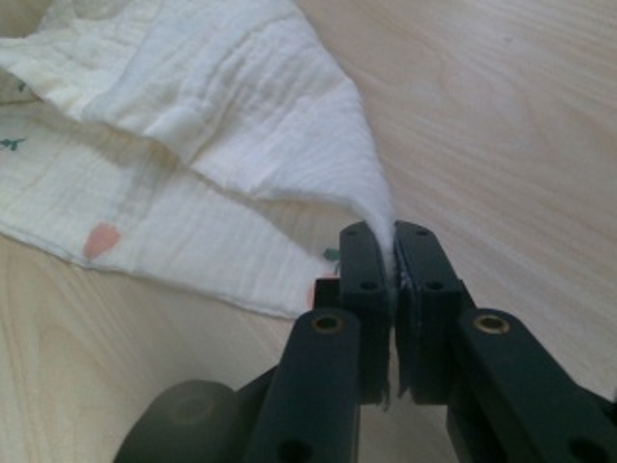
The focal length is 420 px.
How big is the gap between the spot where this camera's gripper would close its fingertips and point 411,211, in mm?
33

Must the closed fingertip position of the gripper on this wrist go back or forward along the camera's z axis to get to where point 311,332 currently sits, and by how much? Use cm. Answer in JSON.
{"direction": "back", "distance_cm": 4.3}

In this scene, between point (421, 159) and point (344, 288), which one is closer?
point (344, 288)

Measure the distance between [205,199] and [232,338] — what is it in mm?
56

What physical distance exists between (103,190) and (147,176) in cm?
2.0

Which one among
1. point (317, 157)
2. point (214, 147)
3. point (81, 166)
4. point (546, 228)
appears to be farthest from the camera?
point (81, 166)

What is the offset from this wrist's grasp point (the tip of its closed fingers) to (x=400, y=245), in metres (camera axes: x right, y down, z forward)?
(0.001, -0.003, -0.019)

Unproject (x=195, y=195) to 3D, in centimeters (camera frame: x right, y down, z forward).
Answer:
(-4.3, -1.4, 16.5)

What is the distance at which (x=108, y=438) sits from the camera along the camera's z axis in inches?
4.99

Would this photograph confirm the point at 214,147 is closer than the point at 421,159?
No

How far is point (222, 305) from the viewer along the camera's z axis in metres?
0.134

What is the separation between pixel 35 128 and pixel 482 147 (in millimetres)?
207

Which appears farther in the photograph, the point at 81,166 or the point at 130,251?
the point at 81,166

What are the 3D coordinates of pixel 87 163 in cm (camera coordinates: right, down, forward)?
(-9.6, -3.0, 19.1)

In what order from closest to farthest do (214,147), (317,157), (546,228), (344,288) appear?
(344,288) < (546,228) < (317,157) < (214,147)

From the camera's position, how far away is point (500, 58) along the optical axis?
0.532 feet

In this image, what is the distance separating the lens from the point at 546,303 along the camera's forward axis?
11.1 cm

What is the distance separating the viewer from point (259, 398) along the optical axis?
0.062 m

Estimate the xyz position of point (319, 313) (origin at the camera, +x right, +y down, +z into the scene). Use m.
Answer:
(0.002, 0.014, 0.074)

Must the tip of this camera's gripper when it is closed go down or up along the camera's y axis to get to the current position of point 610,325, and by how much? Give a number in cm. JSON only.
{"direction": "down", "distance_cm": 1.8}

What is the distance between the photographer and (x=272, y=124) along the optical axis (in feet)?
0.545

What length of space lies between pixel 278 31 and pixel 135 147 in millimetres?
78

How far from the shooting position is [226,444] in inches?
2.04

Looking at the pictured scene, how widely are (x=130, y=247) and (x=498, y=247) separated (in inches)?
5.00

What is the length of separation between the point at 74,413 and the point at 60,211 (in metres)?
0.084

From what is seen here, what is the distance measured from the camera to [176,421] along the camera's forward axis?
55mm

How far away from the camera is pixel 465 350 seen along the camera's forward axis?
0.063 metres
